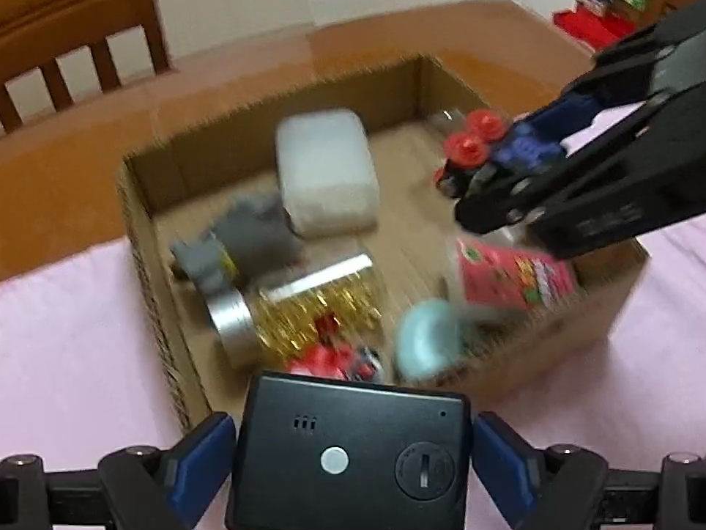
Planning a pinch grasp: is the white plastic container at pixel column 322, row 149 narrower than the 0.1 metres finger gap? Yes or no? Yes.
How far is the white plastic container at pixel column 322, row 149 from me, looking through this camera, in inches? Around 14.2 inches.
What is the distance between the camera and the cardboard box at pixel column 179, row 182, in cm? Looks like 38.5 centimetres.
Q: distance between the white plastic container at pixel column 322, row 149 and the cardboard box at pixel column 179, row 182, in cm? 11.1 centimetres or so.
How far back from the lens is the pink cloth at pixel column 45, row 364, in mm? Maybe 330 millimetres.
